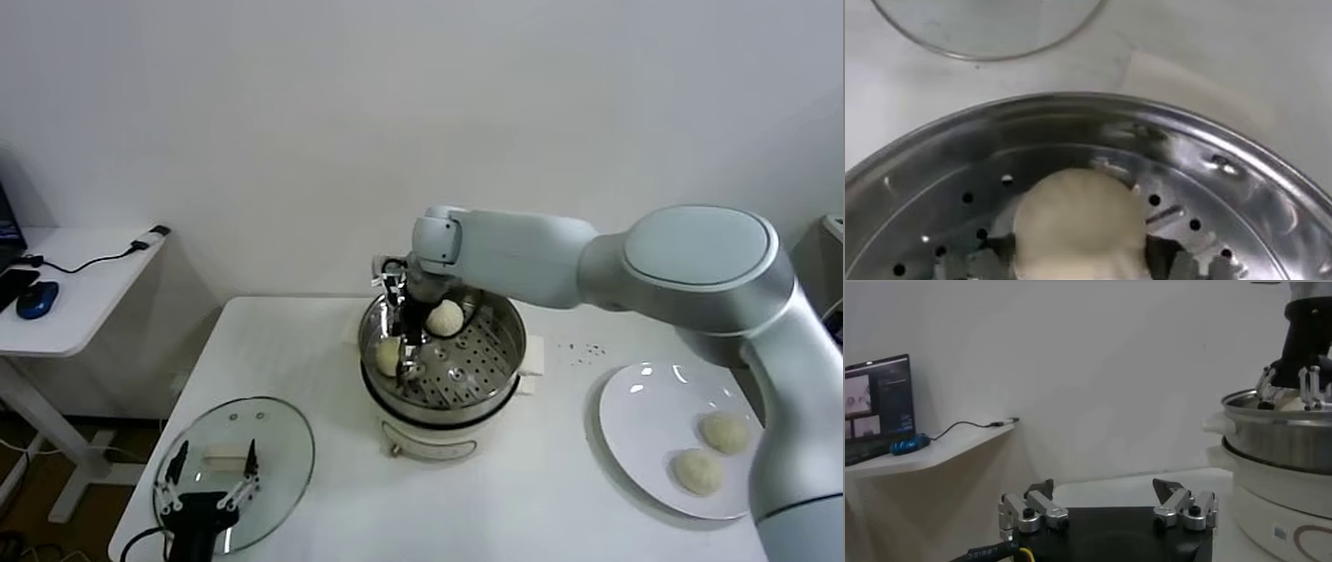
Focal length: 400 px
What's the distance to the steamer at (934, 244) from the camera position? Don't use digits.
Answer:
twenty-four centimetres
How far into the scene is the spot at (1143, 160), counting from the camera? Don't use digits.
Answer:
twenty-six centimetres
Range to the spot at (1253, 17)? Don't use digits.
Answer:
forty-five centimetres
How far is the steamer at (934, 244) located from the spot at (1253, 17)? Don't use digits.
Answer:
forty centimetres
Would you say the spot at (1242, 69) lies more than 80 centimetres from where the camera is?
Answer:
no
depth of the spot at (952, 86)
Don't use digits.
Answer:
thirty-nine centimetres
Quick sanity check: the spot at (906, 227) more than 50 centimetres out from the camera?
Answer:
no
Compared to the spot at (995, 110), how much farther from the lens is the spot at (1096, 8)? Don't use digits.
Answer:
eighteen centimetres
